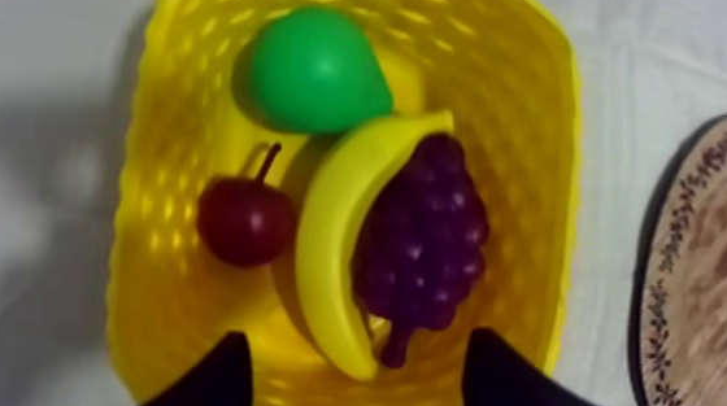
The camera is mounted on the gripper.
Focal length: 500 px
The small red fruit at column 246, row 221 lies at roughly 25.2 cm from the camera.
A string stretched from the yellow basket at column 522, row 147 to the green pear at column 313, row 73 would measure 11.2 cm.
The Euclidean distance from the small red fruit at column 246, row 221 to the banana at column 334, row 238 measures 4.6 cm.
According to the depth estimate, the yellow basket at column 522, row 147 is 24.4 cm from the camera.
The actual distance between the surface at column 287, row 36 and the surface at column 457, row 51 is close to 9.4 cm.
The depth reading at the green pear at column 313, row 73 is 24.9 cm.
